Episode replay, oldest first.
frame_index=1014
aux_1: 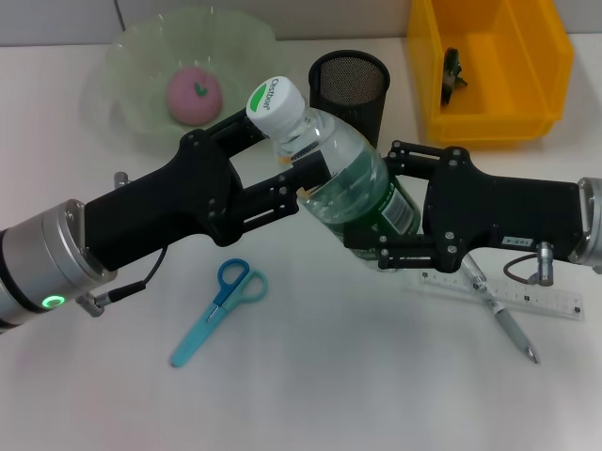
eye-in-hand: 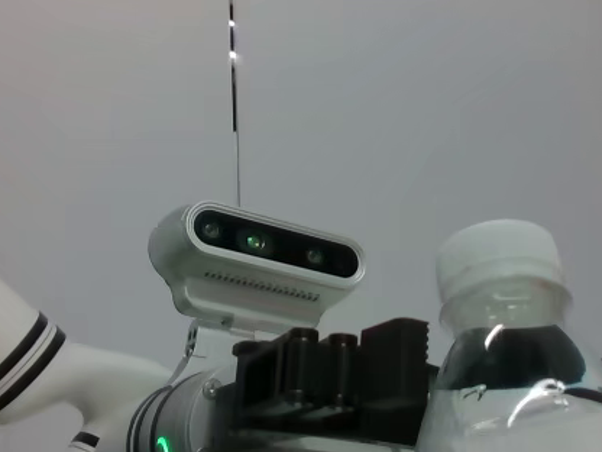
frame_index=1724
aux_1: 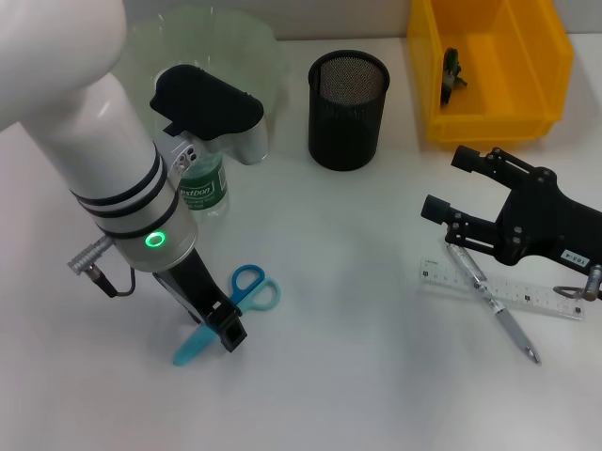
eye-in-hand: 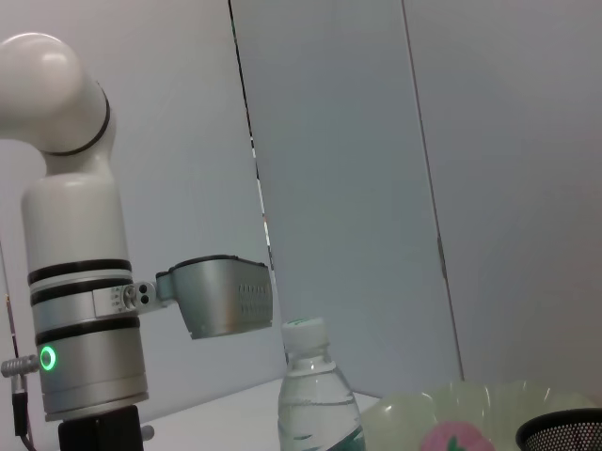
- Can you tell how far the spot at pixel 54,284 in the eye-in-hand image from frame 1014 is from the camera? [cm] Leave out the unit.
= 81.5
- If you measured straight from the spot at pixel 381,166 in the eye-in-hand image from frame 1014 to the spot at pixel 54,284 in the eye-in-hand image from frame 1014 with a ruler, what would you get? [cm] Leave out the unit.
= 32.3
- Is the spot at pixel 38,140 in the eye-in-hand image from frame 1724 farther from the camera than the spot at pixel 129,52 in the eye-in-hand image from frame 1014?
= Nope.
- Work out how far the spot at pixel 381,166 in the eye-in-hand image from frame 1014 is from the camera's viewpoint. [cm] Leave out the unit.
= 84.6
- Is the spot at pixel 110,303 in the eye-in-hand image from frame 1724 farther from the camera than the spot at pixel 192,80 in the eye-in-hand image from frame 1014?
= Nope.
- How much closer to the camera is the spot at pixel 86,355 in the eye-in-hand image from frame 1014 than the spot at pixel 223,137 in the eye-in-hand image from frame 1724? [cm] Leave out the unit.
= 44.8
